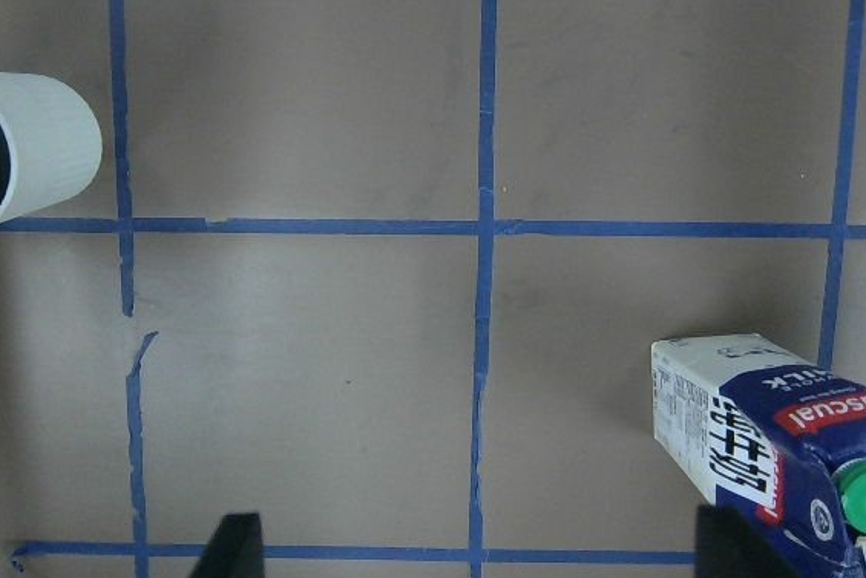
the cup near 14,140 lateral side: Left
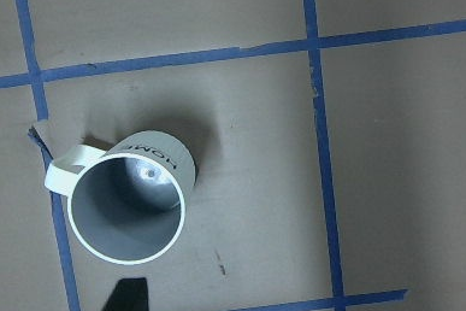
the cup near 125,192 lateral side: Left
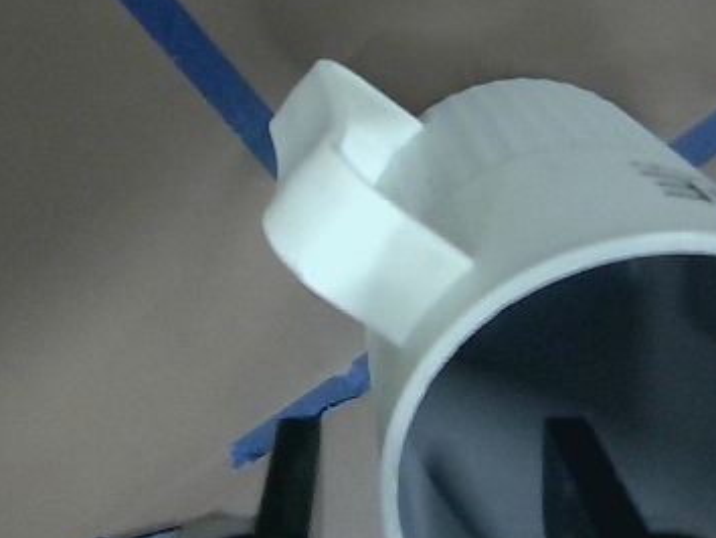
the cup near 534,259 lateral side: Right
